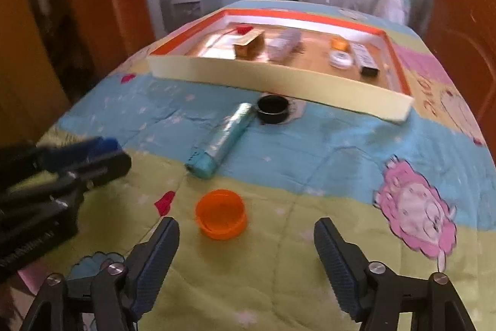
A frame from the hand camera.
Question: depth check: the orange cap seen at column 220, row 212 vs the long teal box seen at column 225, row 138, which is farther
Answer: long teal box

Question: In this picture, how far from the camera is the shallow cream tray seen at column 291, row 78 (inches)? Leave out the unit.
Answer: 8.3

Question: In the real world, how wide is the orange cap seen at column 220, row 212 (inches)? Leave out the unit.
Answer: 1.2

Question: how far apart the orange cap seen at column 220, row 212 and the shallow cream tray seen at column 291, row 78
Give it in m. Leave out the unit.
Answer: 0.142

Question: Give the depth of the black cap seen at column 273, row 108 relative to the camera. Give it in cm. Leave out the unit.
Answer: 20.6

